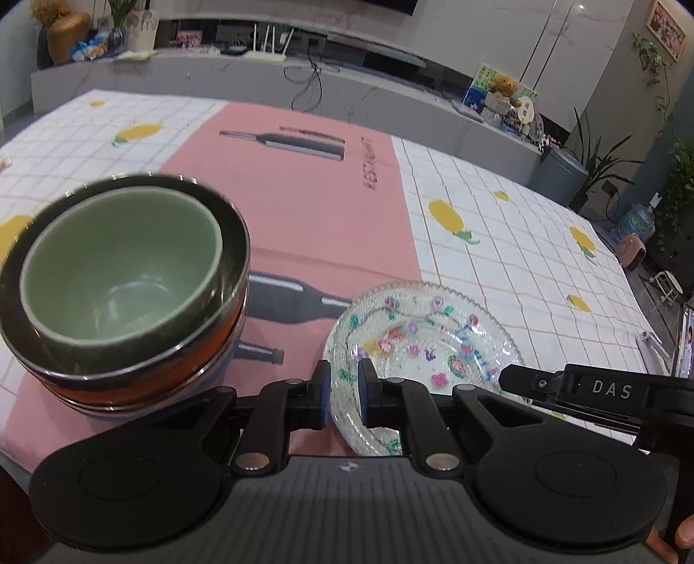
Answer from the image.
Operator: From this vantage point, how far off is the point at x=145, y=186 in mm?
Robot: 137
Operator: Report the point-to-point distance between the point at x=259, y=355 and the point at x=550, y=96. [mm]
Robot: 1943
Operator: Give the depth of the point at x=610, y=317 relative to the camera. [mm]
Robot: 347
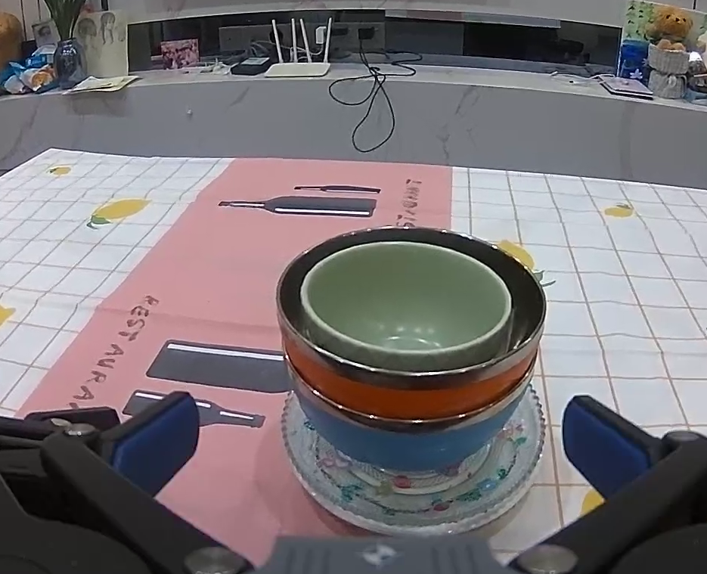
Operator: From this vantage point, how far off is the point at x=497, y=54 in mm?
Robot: 1664
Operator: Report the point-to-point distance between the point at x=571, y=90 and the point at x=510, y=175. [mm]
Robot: 982
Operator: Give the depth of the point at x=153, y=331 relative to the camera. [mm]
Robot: 412
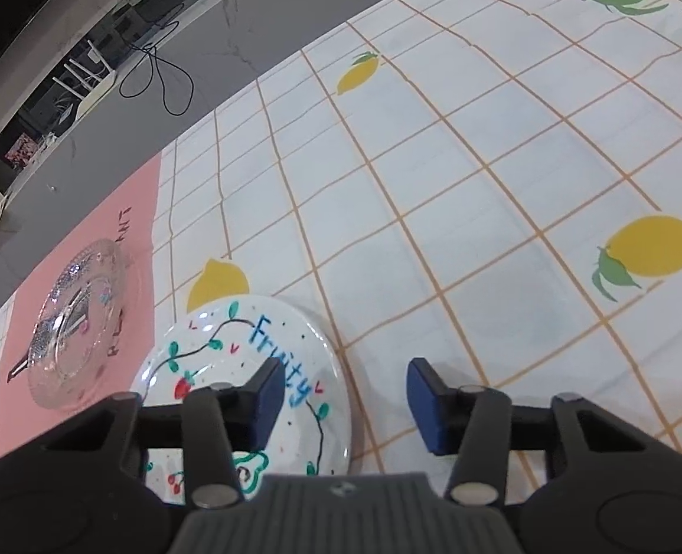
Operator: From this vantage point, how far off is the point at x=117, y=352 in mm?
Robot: 259
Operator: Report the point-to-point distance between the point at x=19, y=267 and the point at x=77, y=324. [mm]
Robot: 1611
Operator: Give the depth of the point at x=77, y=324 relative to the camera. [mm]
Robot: 302
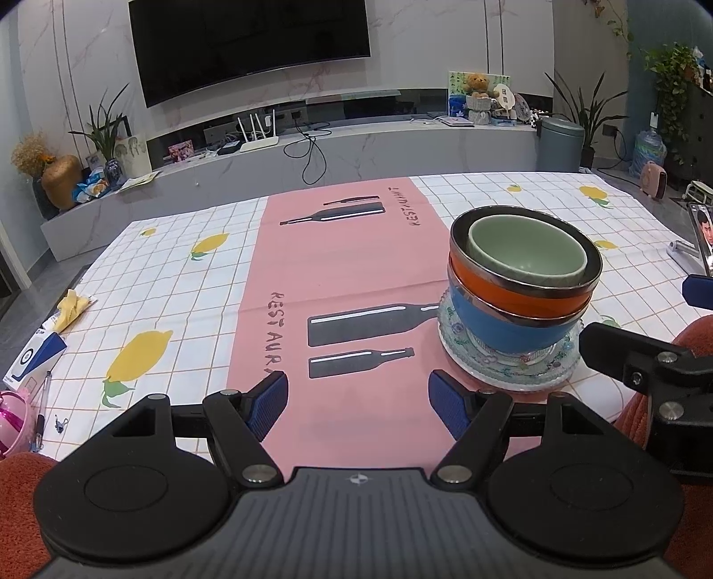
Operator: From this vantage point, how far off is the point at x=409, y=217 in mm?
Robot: 497
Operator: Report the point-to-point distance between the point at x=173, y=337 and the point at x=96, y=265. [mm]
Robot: 375
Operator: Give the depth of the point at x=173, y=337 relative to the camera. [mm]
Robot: 341
